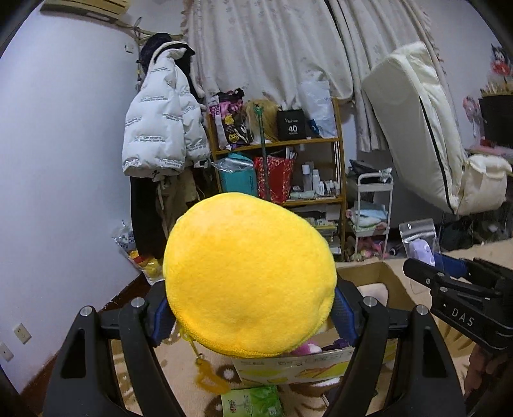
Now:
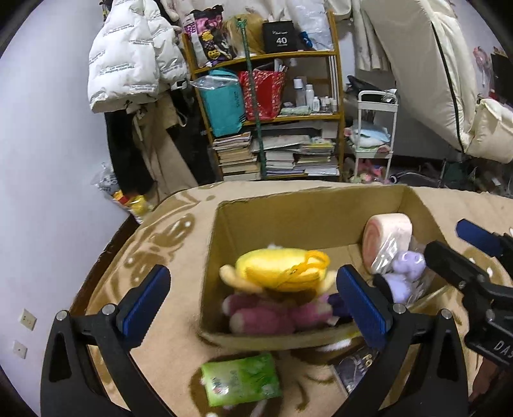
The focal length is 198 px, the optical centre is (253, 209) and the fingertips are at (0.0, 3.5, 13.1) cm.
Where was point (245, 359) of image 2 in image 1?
[255, 388]
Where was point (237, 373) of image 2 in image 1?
[249, 397]
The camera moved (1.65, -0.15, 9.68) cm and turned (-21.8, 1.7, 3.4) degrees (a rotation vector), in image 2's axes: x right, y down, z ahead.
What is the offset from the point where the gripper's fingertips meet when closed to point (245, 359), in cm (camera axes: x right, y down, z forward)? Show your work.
Same point in image 1: (255, 388)
Lens distortion: too large to triangulate
Estimated depth ~ 16.0 cm
Right of the camera ~ -0.9 cm
Down from the camera ~ 15.4 cm
From the fingertips = (right, down, depth) - fingertips = (-0.9, 15.4, 16.0) - (0.0, 3.5, 13.1) = (-0.9, 11.9, 2.9) cm
If I closed now, would that point be between the fingertips? no
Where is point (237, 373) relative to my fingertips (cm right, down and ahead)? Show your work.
Same point in image 1: (249, 397)
Lens distortion: too large to triangulate
Estimated depth ~ 14.6 cm
Right of the camera ~ -1.6 cm
Down from the camera ~ 16.3 cm
From the fingertips = (right, down, depth) - fingertips = (-1.6, 16.3, 14.6) - (0.0, 3.5, 13.1) = (-1.6, 12.8, 1.5) cm
If I closed now, would that point be between the fingertips? no
